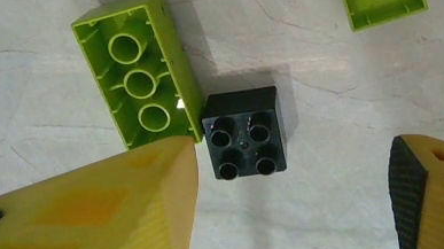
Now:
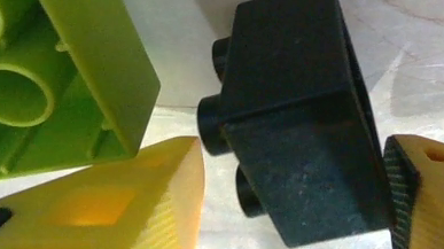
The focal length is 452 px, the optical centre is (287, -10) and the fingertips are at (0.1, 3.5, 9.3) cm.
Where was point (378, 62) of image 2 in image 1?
[295, 109]
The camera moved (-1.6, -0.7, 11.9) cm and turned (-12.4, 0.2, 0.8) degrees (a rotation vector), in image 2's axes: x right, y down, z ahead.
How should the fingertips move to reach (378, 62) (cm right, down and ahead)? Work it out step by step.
Same point in image 1: (295, 109)
Lens distortion: small
Without the rotation = (295, 109) rotated by (12.4, -0.2, -0.8) degrees = (294, 8)
Parallax in x = 294 − 378 = -84 px
Pixels from centre = 294 − 287 = 7 px
Depth = (focal length × move right − pixels from centre × move ahead) / parallax = (452 × (-1.6) − 7 × 11.9) / (-84) = (-723.2 − 83.3) / (-84) = -806.5 / (-84) = 9.6 cm
Right of the camera = (x − centre x) × depth / focal length = (378 − 287) × 9.6 / 452 = 1.9 cm
Down from the camera = (y − centre y) × depth / focal length = (62 − (-10)) × 9.6 / 452 = 1.5 cm
From the fingertips = (right, down, depth) − fingertips = (1.9, 1.5, 9.6) − (0.1, 3.5, 9.3) = (1.8, -2.0, 0.3) cm
Is that point where the fingertips would close? maybe
